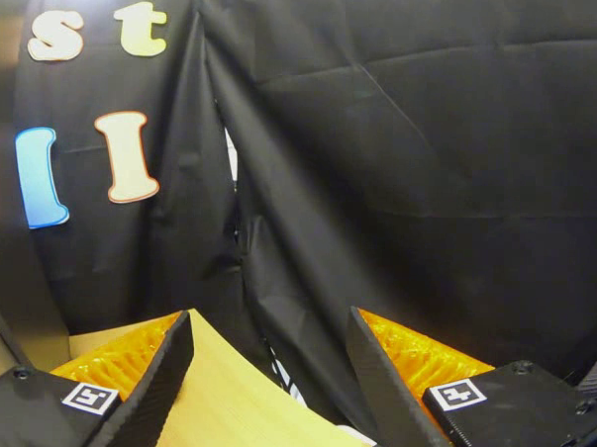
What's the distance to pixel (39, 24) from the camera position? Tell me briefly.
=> About 482 mm.
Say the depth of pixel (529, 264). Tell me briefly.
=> Close to 493 mm.
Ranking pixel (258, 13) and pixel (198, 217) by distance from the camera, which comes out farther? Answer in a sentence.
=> Pixel (198, 217) is farther.
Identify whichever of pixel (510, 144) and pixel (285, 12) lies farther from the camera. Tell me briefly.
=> pixel (285, 12)
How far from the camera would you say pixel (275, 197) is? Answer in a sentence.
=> The depth is 876 mm.
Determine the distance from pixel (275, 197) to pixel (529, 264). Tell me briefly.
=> Estimated: 671 mm.
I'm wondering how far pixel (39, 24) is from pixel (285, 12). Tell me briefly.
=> Around 746 mm, point to point.
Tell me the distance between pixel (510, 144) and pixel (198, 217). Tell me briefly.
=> Straight line: 917 mm.
